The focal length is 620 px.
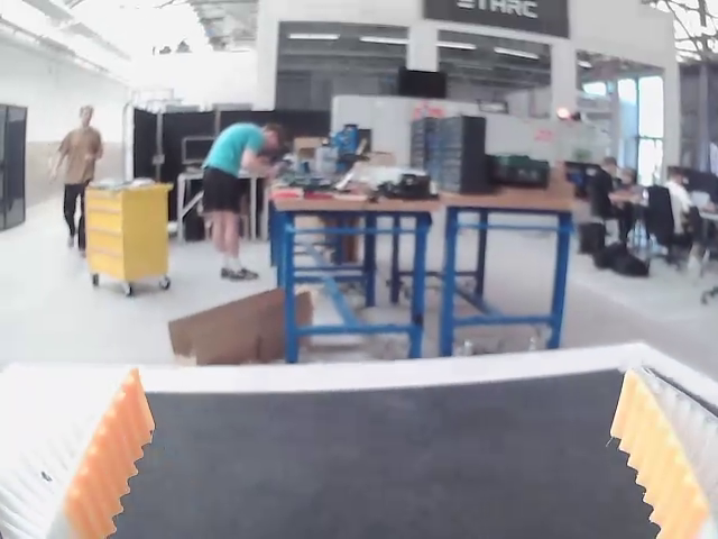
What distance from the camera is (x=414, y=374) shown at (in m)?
1.08

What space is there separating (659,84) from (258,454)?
8.45 m

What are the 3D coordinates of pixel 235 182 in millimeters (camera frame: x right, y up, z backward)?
(-1186, 768, -4688)

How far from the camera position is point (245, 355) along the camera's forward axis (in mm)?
3005

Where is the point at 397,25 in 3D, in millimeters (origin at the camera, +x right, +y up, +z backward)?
(139, 3191, -7175)

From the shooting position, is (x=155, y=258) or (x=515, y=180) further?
(x=155, y=258)

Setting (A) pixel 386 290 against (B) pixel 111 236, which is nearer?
(B) pixel 111 236

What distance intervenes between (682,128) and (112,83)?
27.610ft

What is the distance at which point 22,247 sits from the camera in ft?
20.11

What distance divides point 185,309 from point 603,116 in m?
6.44

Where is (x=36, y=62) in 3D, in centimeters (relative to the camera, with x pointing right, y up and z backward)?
(-506.5, 315.6, -700.8)

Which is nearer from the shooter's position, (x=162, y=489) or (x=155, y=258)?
(x=162, y=489)

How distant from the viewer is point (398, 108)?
6.36m

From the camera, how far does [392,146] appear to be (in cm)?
638.4

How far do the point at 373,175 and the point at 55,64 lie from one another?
6863 mm

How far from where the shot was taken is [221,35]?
762.2 cm

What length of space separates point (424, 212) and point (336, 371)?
6.553 feet

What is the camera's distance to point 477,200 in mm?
2940

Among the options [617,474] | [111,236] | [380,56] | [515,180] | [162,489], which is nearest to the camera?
[162,489]

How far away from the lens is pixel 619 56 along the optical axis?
300.96 inches

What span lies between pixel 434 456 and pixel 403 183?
2.27 meters

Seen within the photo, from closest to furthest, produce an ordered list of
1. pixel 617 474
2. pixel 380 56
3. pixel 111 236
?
pixel 617 474, pixel 111 236, pixel 380 56

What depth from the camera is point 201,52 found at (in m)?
7.61
